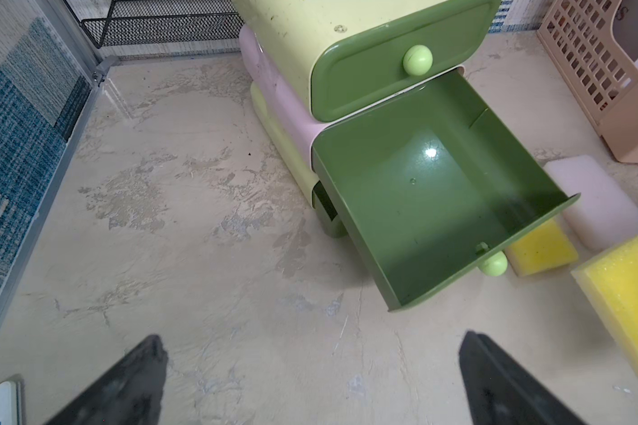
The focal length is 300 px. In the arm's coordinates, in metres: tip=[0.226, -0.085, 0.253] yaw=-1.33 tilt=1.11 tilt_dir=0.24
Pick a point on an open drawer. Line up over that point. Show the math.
Open drawer: pixel (414, 206)
Where the gripper would land: (316, 398)
Gap right in the image ≈ 0.099 m
Gap up in the image ≈ 0.149 m
Image right, in the arm's axes = (cos(yaw), sin(yaw)) = (cos(-1.33), sin(-1.33)) = (0.238, -0.971)
Image up, in the arm's axes = (-sin(yaw), cos(yaw)) = (0.971, 0.238)
Move = gap right × image right + gap up × image up = 0.099 × (0.238, -0.971) + 0.149 × (0.971, 0.238) = (0.168, -0.061) m
Goal = tip + move = (0.226, -0.085) + (0.168, -0.061) = (0.394, -0.146) m
Length of the move = √(0.168² + (-0.061)²) = 0.179 m
Lined up to begin with (within 0.02 m)? 0.179 ≥ 0.02, so no
